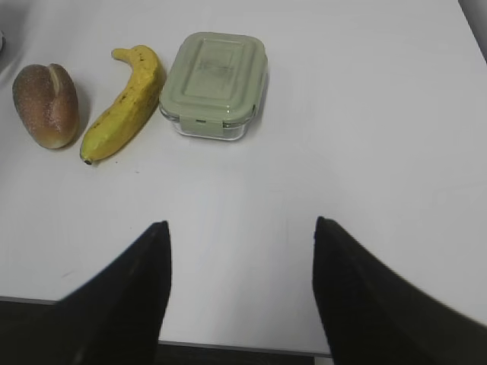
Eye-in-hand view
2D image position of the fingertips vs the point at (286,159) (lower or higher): lower
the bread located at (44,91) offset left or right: 8.1 in left
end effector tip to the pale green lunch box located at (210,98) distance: 11.5 in
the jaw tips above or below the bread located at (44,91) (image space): below
